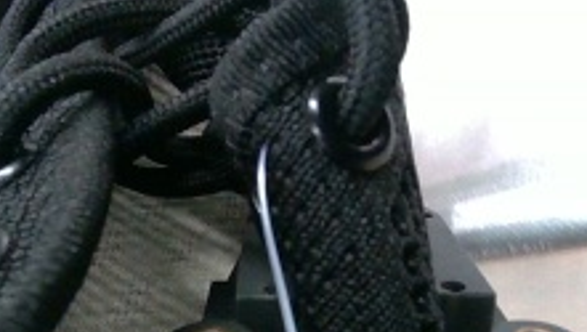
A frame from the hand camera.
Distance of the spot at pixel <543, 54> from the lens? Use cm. 49.9 cm
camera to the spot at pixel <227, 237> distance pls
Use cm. 15.5 cm
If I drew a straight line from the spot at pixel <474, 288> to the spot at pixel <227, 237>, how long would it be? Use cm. 8.8 cm
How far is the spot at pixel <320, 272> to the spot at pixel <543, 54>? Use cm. 48.8 cm
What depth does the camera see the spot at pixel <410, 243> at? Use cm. 7.3 cm
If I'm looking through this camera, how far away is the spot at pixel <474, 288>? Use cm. 7.8 cm
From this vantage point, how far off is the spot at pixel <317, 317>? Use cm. 7.0 cm
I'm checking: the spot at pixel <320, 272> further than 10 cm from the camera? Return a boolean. false
